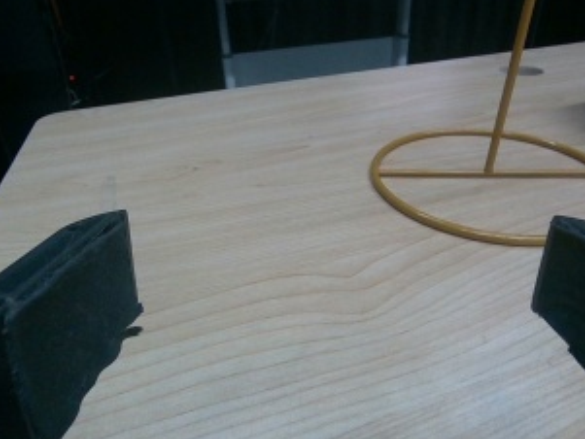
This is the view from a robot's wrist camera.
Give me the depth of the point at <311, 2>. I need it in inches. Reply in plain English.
The distance between the lens and the point at <311, 2> is 68.9 in.

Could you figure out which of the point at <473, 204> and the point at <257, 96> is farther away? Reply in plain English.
Of the point at <473, 204> and the point at <257, 96>, the one with the larger depth is the point at <257, 96>.

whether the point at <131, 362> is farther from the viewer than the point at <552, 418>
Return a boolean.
true

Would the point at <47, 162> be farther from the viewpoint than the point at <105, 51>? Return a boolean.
false

